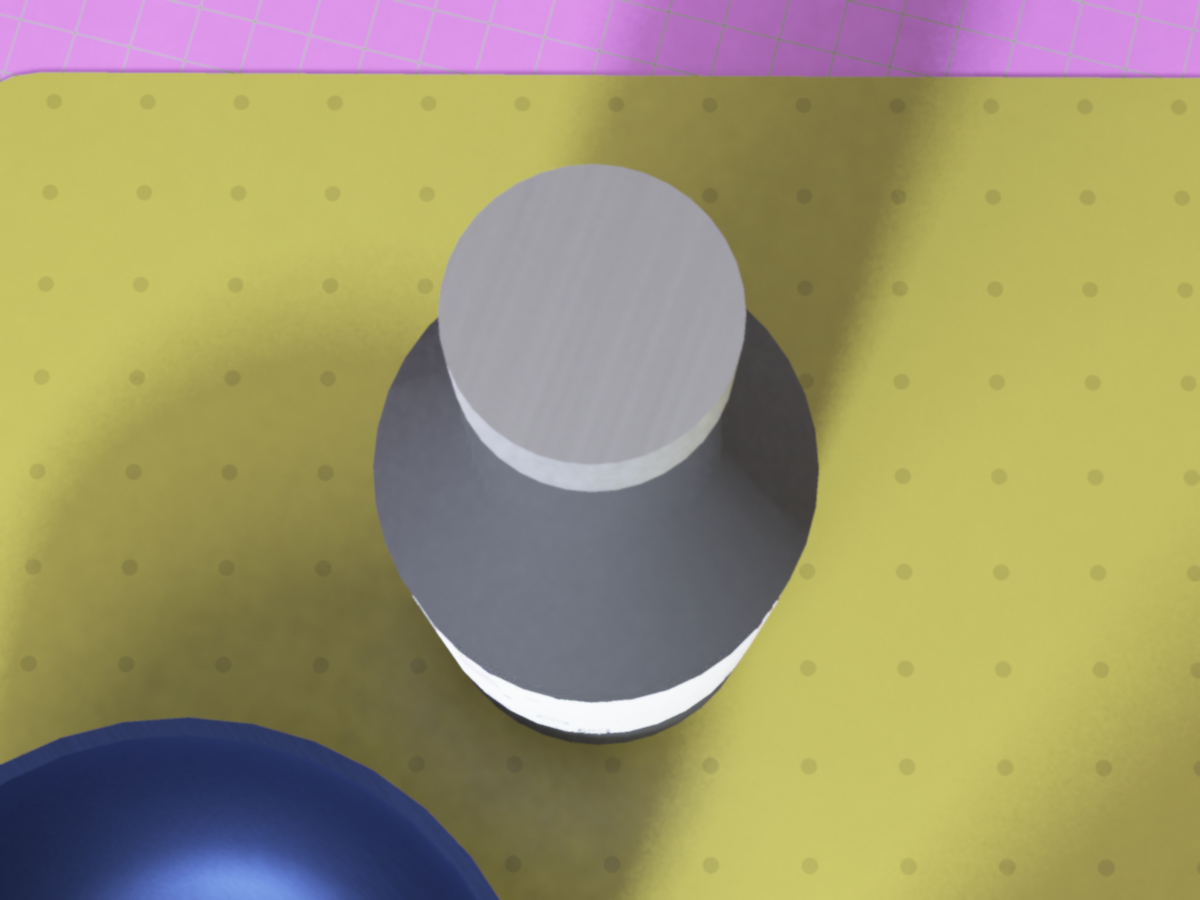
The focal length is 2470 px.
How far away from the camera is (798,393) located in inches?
13.01

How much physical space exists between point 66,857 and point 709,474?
7.93 inches

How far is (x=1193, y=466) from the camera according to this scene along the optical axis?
0.47 metres

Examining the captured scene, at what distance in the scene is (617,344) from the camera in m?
0.24

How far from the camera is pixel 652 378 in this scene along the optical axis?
240 millimetres

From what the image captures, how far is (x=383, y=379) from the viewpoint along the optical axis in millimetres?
476

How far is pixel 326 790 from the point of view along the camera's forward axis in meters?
0.43

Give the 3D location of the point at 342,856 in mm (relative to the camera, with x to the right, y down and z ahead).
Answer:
(-46, 73, 443)

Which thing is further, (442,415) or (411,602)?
(411,602)

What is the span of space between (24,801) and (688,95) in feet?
0.60

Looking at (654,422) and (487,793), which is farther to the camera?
(487,793)

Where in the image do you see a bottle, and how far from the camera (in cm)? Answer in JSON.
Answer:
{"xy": [595, 458], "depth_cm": 23.9}

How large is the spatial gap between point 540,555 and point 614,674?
3.4cm

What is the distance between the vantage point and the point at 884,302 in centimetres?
47.8

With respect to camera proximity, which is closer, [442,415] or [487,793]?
[442,415]

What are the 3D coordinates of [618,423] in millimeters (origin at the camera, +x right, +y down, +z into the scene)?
(2, -3, 239)

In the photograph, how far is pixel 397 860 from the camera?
435mm

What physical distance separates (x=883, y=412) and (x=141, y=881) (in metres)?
0.16
